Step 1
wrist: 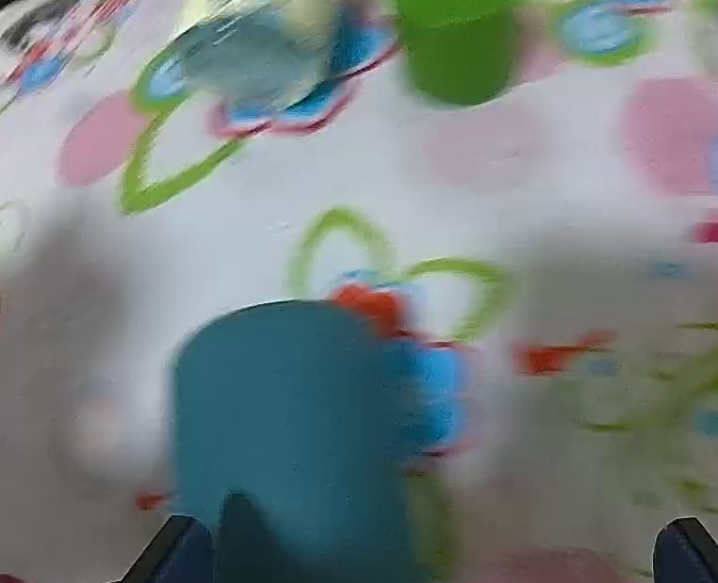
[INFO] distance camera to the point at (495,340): 18 cm
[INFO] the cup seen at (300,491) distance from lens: 13 cm
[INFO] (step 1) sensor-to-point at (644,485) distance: 15 cm
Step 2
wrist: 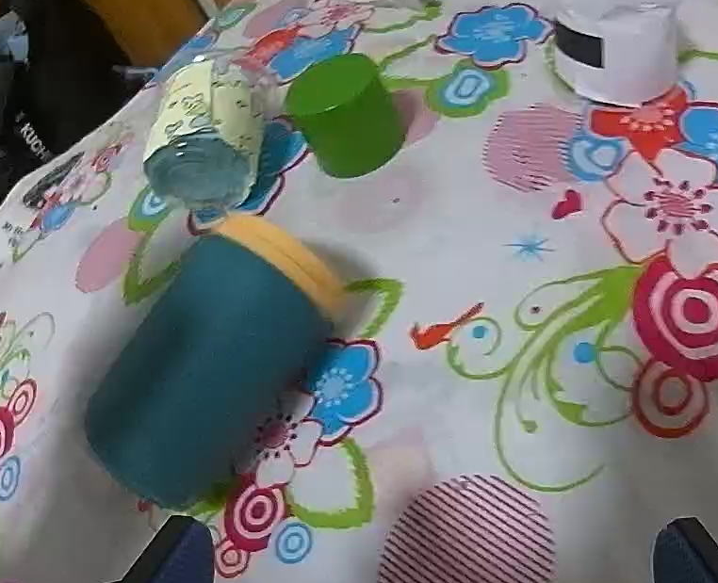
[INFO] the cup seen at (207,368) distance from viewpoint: 20 cm
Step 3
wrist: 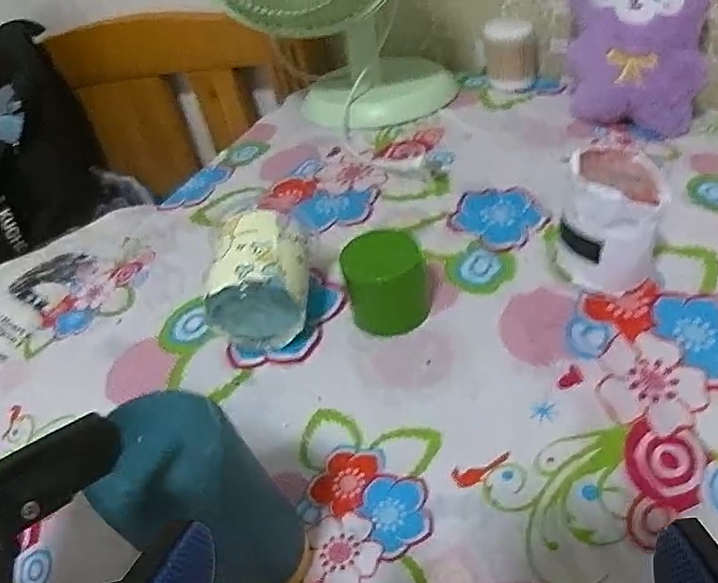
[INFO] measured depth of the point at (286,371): 35 cm
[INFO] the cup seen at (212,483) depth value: 19 cm
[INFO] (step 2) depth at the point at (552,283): 22 cm
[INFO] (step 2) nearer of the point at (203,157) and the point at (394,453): the point at (394,453)
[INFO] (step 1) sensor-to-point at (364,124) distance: 23 cm
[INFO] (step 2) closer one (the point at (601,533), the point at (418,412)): the point at (601,533)
